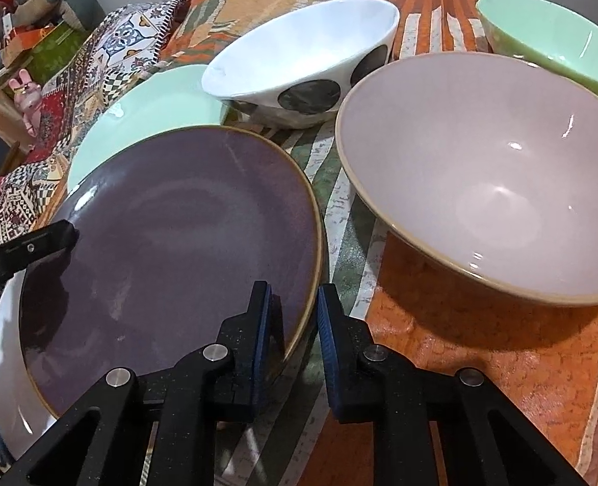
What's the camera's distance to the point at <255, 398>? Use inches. 2.7
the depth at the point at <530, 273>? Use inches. 4.4
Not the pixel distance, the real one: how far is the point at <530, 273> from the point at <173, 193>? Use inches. 7.8
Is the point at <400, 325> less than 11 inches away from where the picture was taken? yes
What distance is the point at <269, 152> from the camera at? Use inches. 6.2
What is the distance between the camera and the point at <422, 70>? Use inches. 5.5
